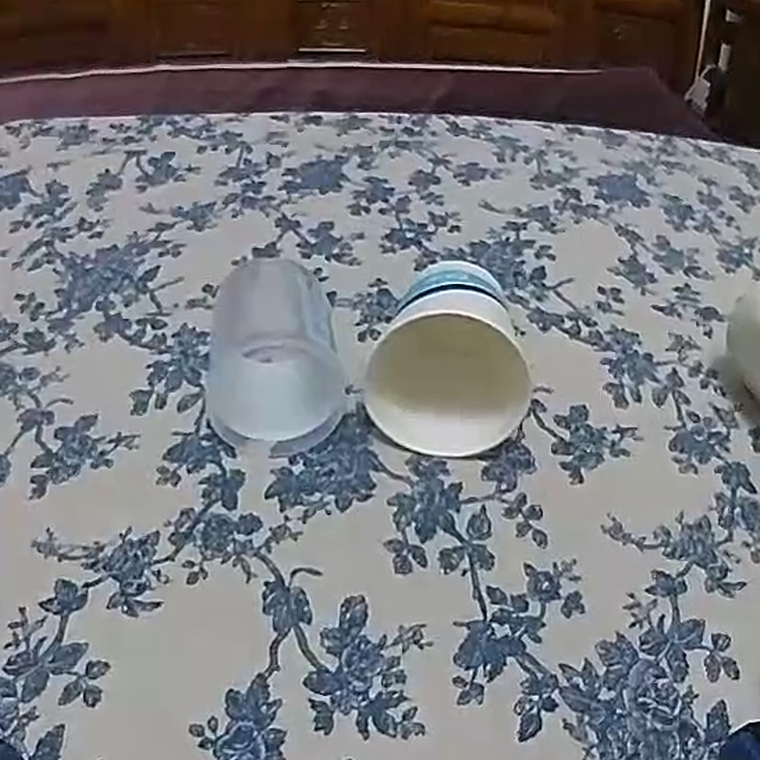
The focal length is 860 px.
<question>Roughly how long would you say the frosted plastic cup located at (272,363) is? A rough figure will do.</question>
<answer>4 inches</answer>
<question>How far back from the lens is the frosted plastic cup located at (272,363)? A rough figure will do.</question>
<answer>14 inches</answer>
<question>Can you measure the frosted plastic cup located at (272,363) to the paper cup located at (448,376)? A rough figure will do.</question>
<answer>3 inches</answer>
